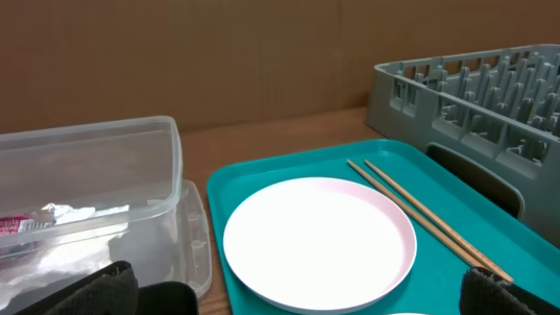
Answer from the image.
The image puts point [370, 257] at a depth of 0.320m.
Of point [444, 295] and point [148, 27], the more distant from the viewpoint is point [148, 27].
The distance from point [290, 309] to point [370, 257] is 0.100m.
Measured point to point, point [435, 247] and point [444, 295] are 0.059m apart.
The depth offset of point [435, 247] relative to point [290, 309] is 0.067m.
Point [43, 293] sits 0.274m from the camera.
The range from the camera to point [443, 70] is 0.635m.
A straight line from point [43, 293] to point [148, 27] would be 0.389m long.
